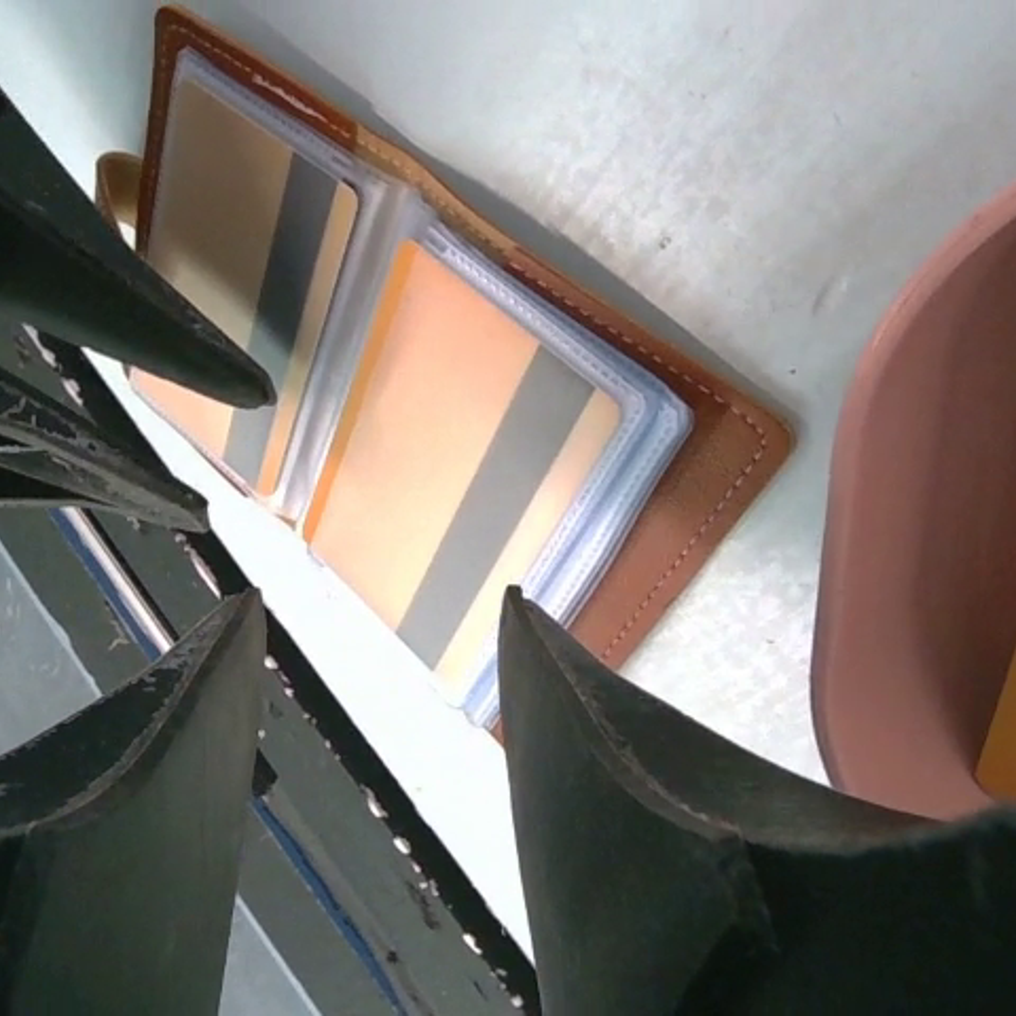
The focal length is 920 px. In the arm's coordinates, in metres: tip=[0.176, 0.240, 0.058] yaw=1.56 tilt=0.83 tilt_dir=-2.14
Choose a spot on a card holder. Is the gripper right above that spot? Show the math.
Card holder: pixel (490, 449)
Going straight down, the gripper lands at: (521, 524)
Offset right in the picture ≈ -0.008 m
Offset up in the picture ≈ 0.013 m
Picture right, in the arm's axes = (cos(yaw), sin(yaw)) = (cos(1.56), sin(1.56)) = (0.011, 1.000)
Picture up, in the arm's axes = (-sin(yaw), cos(yaw)) = (-1.000, 0.011)
Move = offset right × picture right + offset up × picture up = -0.008 × (0.011, 1.000) + 0.013 × (-1.000, 0.011) = (-0.013, -0.008) m
New position = tip + move = (0.176, 0.240) + (-0.013, -0.008) = (0.163, 0.232) m
Distance to move = √((-0.013)² + (-0.008)²) = 0.015 m
Lined up (within 0.02 m)? 0.015 < 0.02, so yes
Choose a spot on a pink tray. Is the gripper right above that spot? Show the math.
Pink tray: pixel (976, 379)
Going straight down, the gripper lands at: (521, 524)
Offset right in the picture ≈ 0.068 m
Offset up in the picture ≈ 0.051 m
Picture right, in the arm's axes = (cos(yaw), sin(yaw)) = (cos(1.56), sin(1.56)) = (0.011, 1.000)
Picture up, in the arm's axes = (-sin(yaw), cos(yaw)) = (-1.000, 0.011)
Move = offset right × picture right + offset up × picture up = 0.068 × (0.011, 1.000) + 0.051 × (-1.000, 0.011) = (-0.050, 0.069) m
New position = tip + move = (0.176, 0.240) + (-0.050, 0.069) = (0.126, 0.309) m
Distance to move = √((-0.050)² + 0.069²) = 0.085 m
Lined up (within 0.02 m)? 0.085 ≥ 0.02, so no
